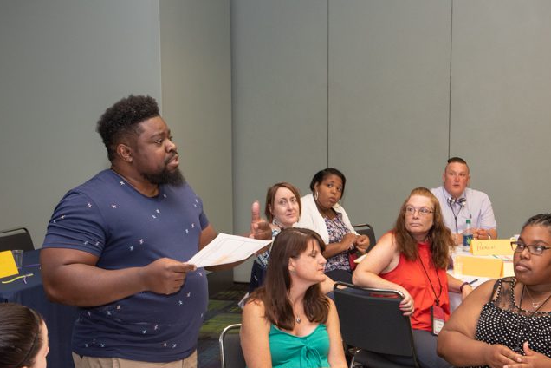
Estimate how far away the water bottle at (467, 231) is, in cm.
538.3
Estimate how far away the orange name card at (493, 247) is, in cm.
470.3
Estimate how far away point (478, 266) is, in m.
4.145
